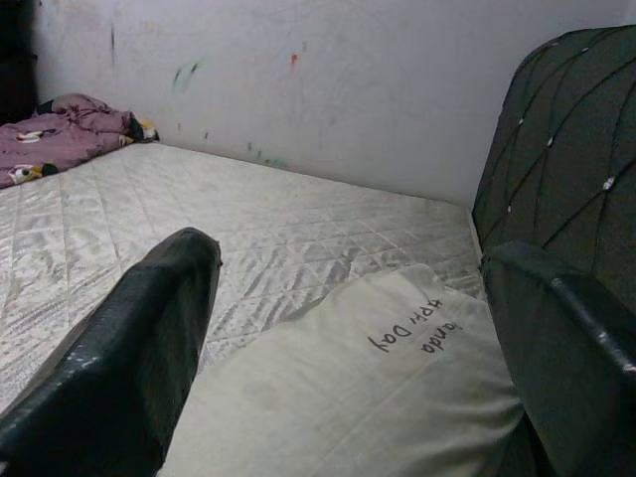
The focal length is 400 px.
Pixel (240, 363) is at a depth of 49 centimetres.
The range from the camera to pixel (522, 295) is 8 centimetres.
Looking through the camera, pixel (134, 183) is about 126 centimetres away.
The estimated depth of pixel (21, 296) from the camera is 74 centimetres.
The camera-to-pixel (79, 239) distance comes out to 93 centimetres.
